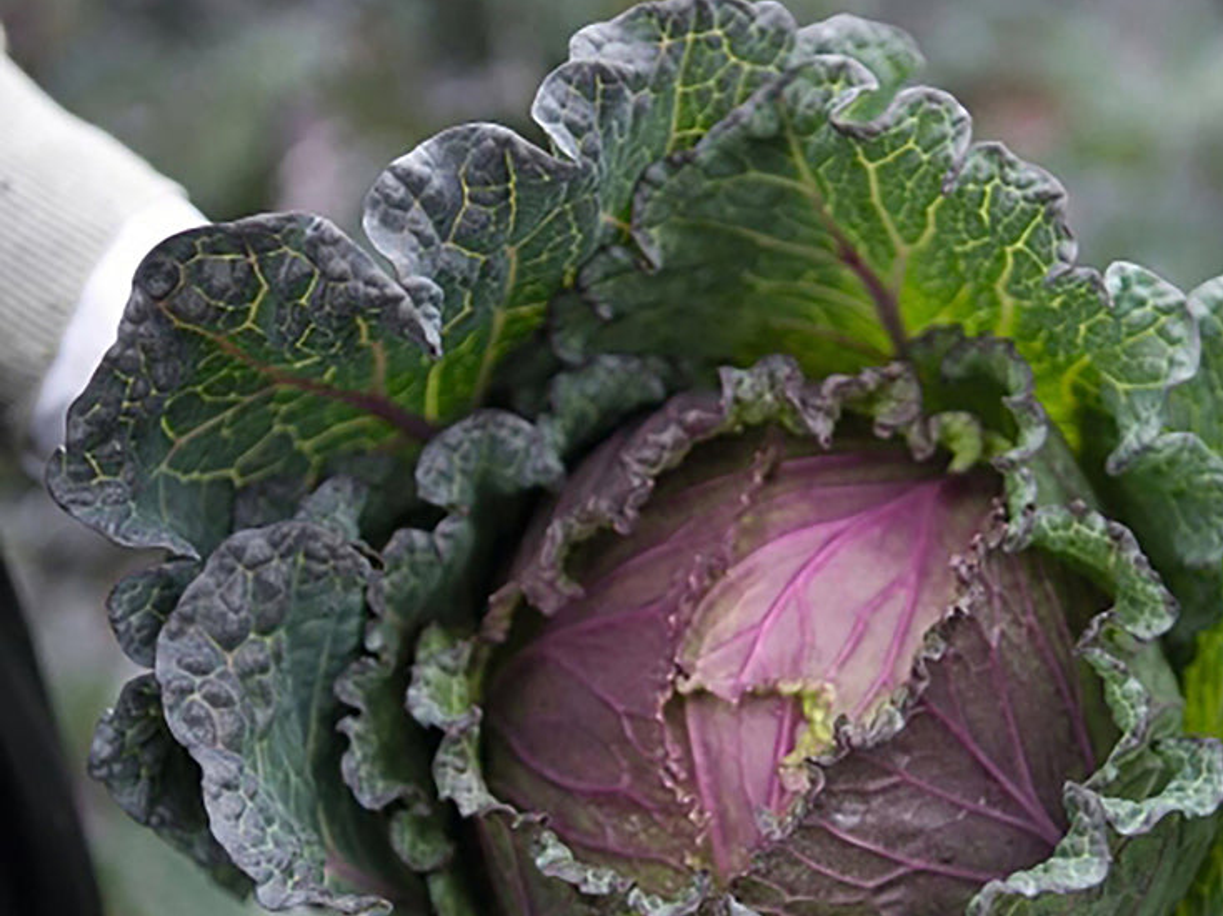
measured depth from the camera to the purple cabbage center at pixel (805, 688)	735 millimeters.
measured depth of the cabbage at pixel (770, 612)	746 millimeters.
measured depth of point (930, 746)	725 millimeters.
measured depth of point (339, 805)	770 millimeters.
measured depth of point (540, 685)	766 millimeters.
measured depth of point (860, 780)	722 millimeters.
